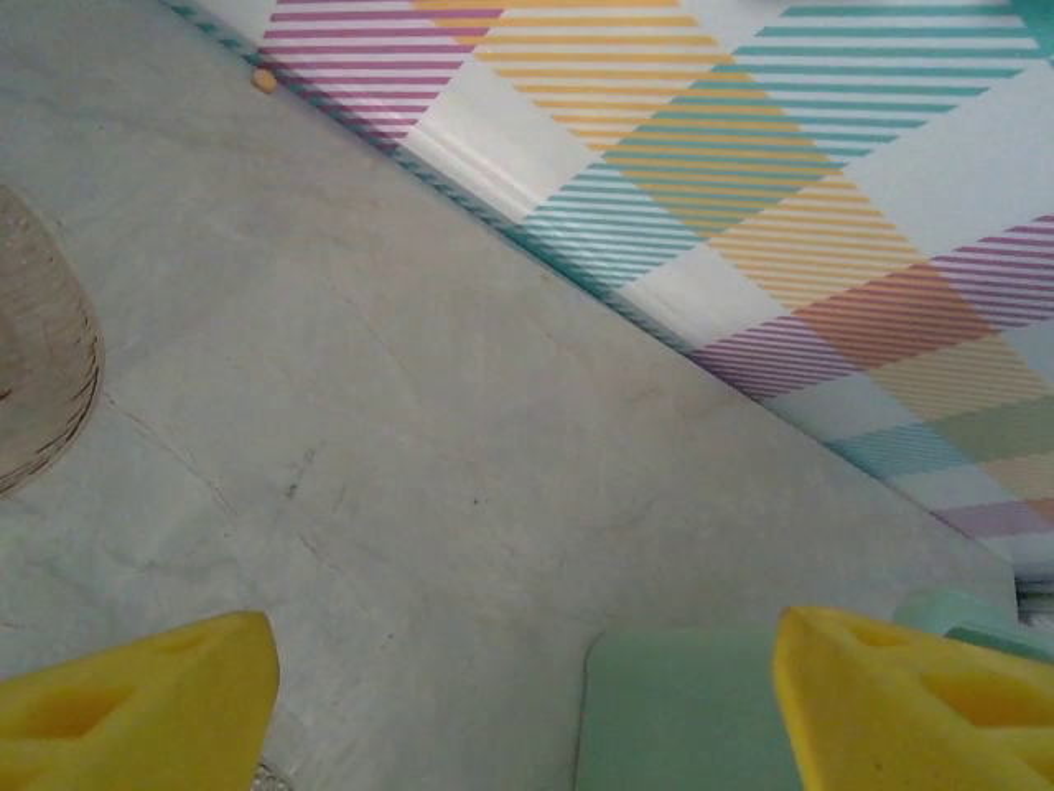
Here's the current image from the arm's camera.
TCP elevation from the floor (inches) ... 8.8
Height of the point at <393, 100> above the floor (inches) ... 0.8
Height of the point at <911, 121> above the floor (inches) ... 8.0
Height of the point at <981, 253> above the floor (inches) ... 7.4
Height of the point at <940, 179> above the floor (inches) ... 7.7
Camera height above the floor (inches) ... 12.0
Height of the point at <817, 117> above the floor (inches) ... 6.9
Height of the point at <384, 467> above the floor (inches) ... 0.0
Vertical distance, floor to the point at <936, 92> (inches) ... 8.5
